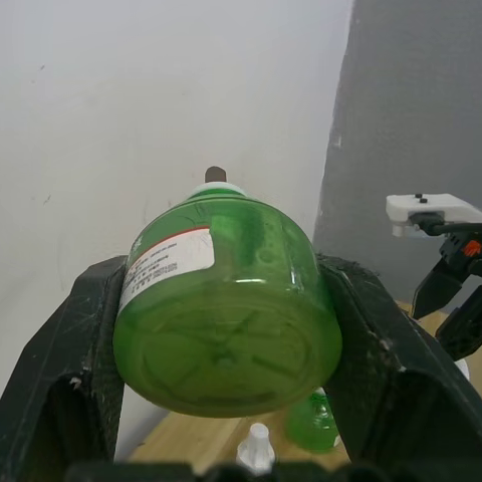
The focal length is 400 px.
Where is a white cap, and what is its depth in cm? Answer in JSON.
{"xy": [256, 456], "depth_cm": 27.9}
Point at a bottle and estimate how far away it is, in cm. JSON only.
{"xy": [227, 331], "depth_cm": 6.7}
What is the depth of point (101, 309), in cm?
7.2
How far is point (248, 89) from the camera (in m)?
0.365
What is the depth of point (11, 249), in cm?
18.2
